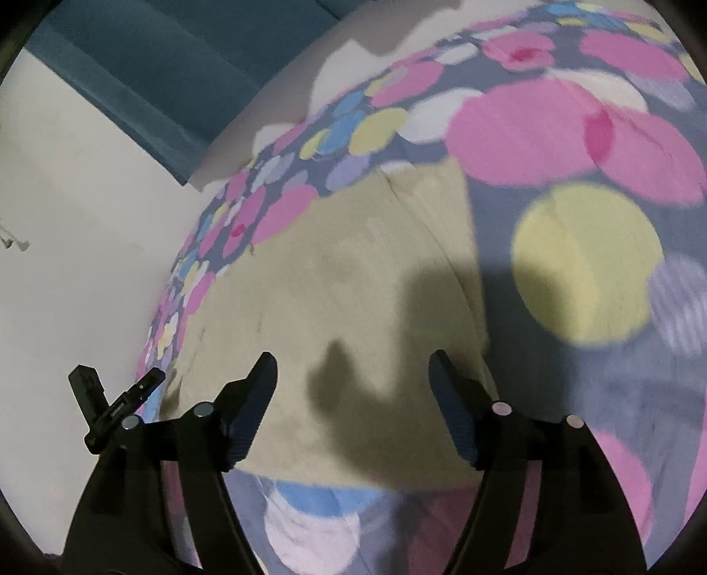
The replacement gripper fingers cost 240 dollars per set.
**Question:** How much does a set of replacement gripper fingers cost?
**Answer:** 240 dollars

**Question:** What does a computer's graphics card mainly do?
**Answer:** It mainly processes and produces the images shown on the screen.

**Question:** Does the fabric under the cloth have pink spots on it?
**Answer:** Yes, the fabric has pink spots among its other colours.

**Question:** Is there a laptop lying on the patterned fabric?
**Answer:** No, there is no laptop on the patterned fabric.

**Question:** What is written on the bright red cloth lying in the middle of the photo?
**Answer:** The cloth in the middle is beige rather than red, and no writing can be seen on it.

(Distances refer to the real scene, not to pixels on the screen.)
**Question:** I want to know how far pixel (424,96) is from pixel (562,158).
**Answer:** Roughly 9.5 in.

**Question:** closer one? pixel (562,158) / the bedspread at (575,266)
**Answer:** The bedspread at (575,266).

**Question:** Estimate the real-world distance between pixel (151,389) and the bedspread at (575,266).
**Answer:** Roughly 17.8 in.

